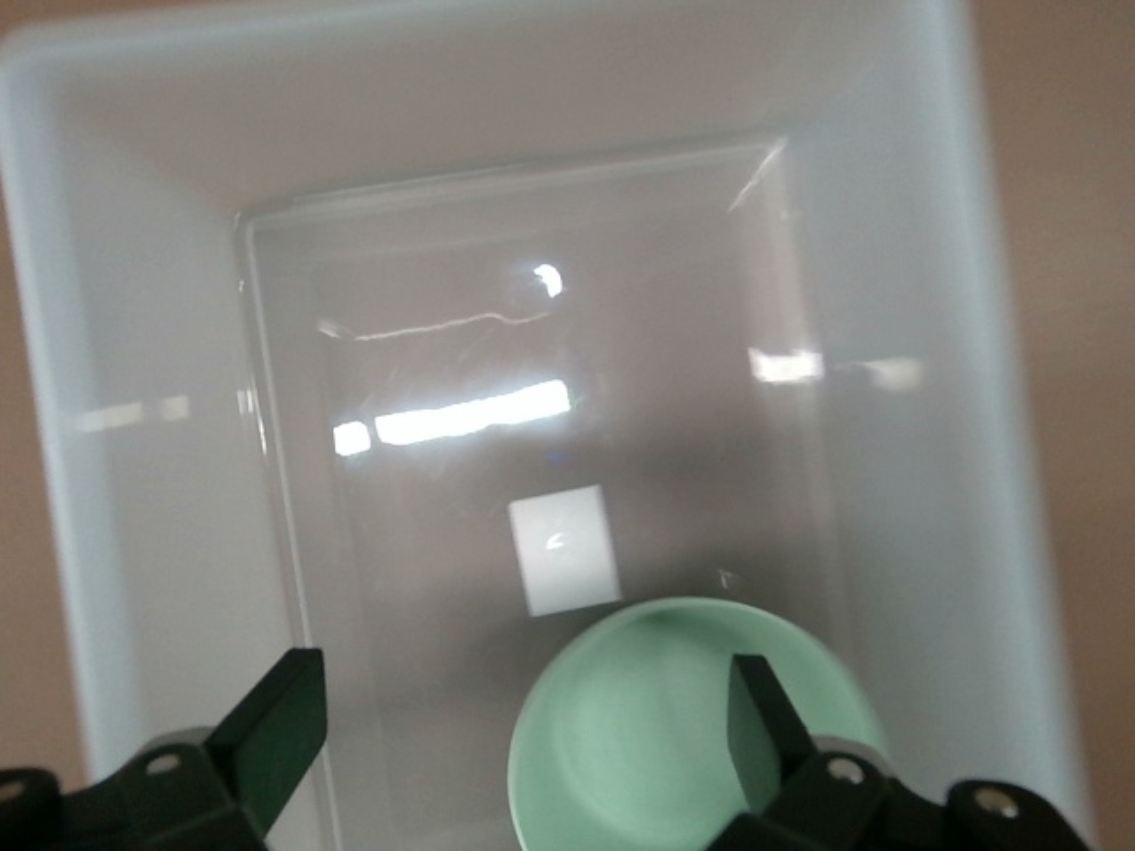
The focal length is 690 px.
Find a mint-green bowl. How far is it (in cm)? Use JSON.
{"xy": [621, 766], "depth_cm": 27.0}
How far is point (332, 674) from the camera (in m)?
0.272
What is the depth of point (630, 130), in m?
0.254
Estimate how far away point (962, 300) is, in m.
0.180
